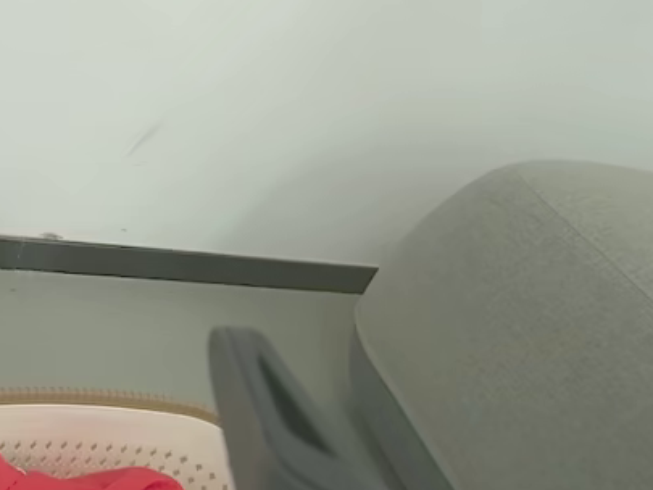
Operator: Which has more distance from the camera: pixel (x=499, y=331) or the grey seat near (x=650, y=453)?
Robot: Pixel (x=499, y=331).
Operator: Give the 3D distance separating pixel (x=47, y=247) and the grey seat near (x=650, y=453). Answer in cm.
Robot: 58.9 cm.
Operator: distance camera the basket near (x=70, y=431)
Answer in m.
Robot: 0.563 m.
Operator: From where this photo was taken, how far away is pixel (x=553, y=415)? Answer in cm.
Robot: 66.9 cm.
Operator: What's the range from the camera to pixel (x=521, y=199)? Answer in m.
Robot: 0.753 m.
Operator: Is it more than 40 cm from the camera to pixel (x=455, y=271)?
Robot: Yes.
